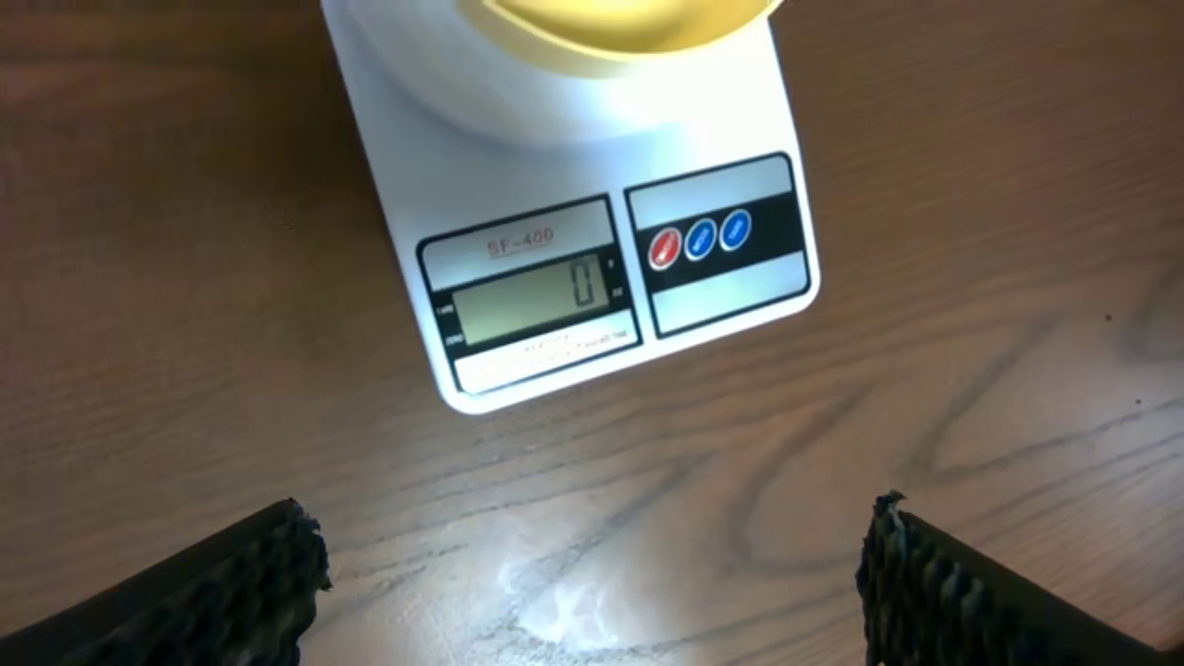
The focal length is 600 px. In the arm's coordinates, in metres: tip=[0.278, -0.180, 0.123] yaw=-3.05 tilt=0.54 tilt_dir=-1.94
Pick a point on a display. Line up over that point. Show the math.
Display: pixel (539, 302)
Going straight down, the gripper lands at: (501, 431)
Gap right in the image ≈ 0.010 m
Gap up in the image ≈ 0.046 m
Image right, in the arm's axes = (cos(yaw), sin(yaw)) = (cos(-3.05), sin(-3.05)) = (-0.996, -0.091)
Image up, in the arm's axes = (-sin(yaw), cos(yaw)) = (0.091, -0.996)
Move = gap right · image right + gap up · image up = 0.010 · (-0.996, -0.091) + 0.046 · (0.091, -0.996) = (-0.006, -0.047) m
Goal = tip + move = (0.278, -0.180) + (-0.006, -0.047) = (0.272, -0.227) m
Distance to move = √((-0.006)² + (-0.047)²) = 0.047 m
Lined up to begin with (within 0.02 m)? 0.047 ≥ 0.02, so no
